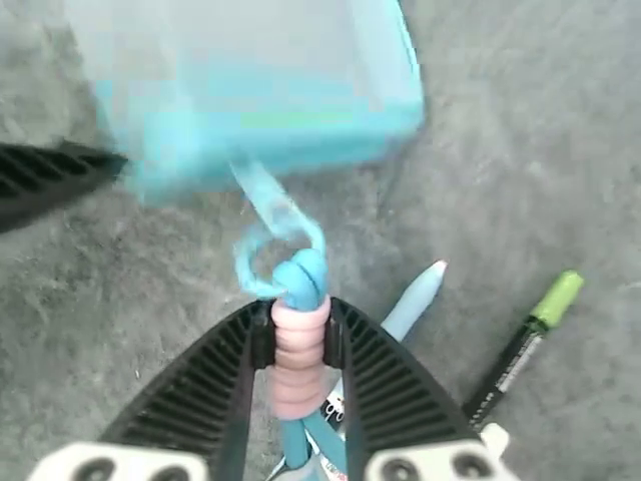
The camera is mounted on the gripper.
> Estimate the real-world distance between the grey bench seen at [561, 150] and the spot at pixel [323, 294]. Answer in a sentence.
The real-world distance between the grey bench seen at [561, 150] and the spot at pixel [323, 294] is approximately 13.9 cm.
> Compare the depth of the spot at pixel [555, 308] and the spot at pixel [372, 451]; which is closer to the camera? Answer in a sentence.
Comparing the spot at pixel [555, 308] with the spot at pixel [372, 451], the nearer to the camera is the spot at pixel [372, 451].
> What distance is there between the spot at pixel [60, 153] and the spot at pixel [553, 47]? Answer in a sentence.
Between the spot at pixel [60, 153] and the spot at pixel [553, 47], the distance is 20.2 cm.
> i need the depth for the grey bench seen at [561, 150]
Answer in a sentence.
As far as I can tell, the grey bench seen at [561, 150] is 20.4 cm from the camera.
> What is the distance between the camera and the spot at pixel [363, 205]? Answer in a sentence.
The spot at pixel [363, 205] has a depth from the camera of 19.5 cm.
